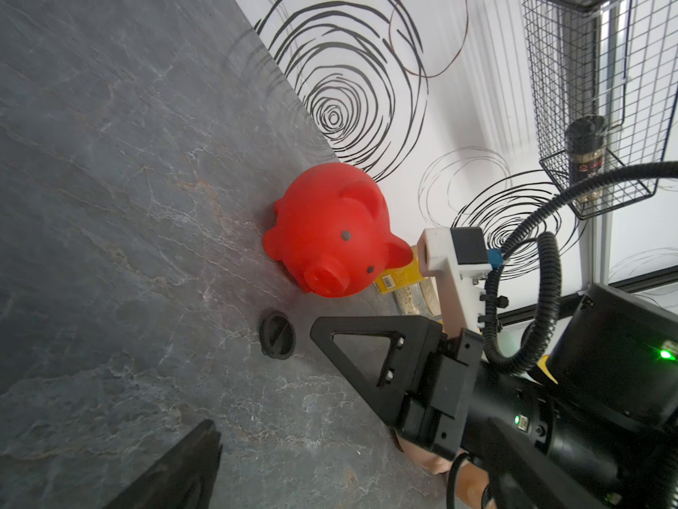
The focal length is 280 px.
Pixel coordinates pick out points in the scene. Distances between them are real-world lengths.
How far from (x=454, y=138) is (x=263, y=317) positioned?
48.7 centimetres

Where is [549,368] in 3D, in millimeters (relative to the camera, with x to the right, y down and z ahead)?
(132, 67, 173)

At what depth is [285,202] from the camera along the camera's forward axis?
24.2cm

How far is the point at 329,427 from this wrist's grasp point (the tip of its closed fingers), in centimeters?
17.7

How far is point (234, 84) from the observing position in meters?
0.30

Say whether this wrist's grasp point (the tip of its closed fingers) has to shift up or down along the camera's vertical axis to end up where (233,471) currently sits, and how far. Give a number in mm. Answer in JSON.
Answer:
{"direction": "down", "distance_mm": 65}

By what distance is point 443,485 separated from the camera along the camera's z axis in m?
0.43

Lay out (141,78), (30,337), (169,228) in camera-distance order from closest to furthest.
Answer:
(30,337) → (169,228) → (141,78)

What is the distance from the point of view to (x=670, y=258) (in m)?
0.69

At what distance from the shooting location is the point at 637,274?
0.74 m

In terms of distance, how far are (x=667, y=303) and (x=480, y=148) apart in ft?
2.25

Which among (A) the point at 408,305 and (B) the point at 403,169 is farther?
(B) the point at 403,169

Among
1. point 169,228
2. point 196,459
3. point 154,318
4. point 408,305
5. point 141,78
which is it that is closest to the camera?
point 196,459

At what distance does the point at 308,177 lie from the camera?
241 millimetres

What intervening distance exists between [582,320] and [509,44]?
459 mm

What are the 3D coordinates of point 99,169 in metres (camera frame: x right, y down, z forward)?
(-0.129, -0.043, 0.159)

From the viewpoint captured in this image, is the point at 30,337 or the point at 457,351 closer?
the point at 30,337

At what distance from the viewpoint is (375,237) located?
221 millimetres

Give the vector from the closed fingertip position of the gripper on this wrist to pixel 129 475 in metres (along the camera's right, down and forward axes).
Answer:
(-0.095, 0.038, 0.031)

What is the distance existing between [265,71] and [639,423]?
458 mm

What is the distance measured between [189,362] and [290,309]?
10.2 cm

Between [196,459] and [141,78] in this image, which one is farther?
[141,78]

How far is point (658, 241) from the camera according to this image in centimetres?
66.0

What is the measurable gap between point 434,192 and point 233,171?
0.47 meters

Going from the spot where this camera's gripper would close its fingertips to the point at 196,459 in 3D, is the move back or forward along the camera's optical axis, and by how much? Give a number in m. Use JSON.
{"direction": "back", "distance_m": 0.018}

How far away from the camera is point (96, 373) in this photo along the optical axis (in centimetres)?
12.8

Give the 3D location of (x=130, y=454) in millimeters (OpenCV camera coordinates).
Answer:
(-92, 83, 128)
